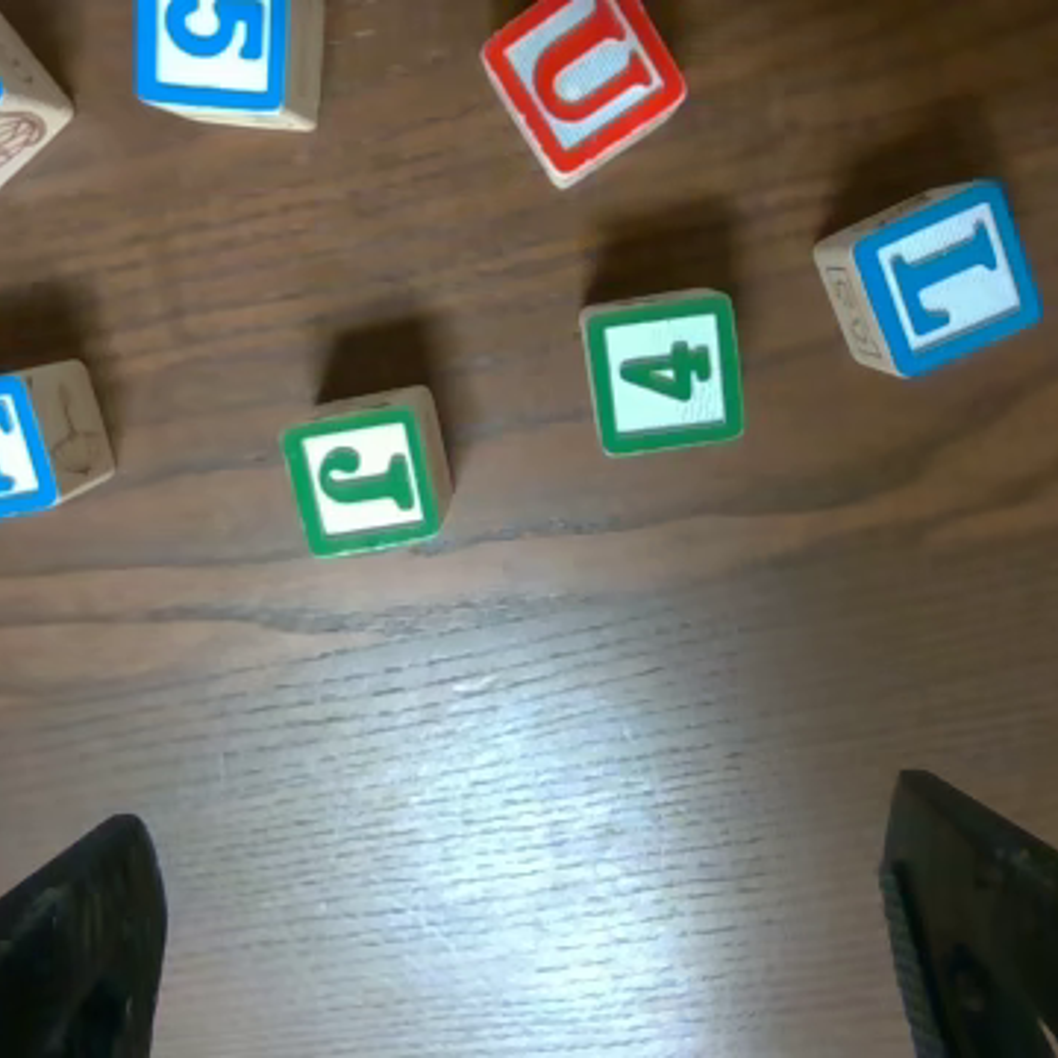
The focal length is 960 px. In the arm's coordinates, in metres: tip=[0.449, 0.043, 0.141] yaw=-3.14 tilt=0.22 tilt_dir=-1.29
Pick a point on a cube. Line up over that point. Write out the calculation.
Cube: at (10, 439)
Spot straight below the gripper: (531, 536)
Error right in the picture ≈ -0.113 m
Error up in the picture ≈ 0.026 m
Picture right, in the arm's axes = (cos(yaw), sin(yaw)) = (cos(-3.14), sin(-3.14)) = (-1.000, -0.002)
Picture up, in the arm's axes = (-sin(yaw), cos(yaw)) = (0.002, -1.000)
Move = error right × picture right + error up × picture up = -0.113 × (-1.000, -0.002) + 0.026 × (0.002, -1.000) = (0.113, -0.026) m
Goal = tip + move = (0.449, 0.043) + (0.113, -0.026) = (0.562, 0.017) m
Length of the move = √(0.113² + (-0.026)²) = 0.116 m
Lined up to begin with (within 0.02 m)? 0.116 ≥ 0.02, so no
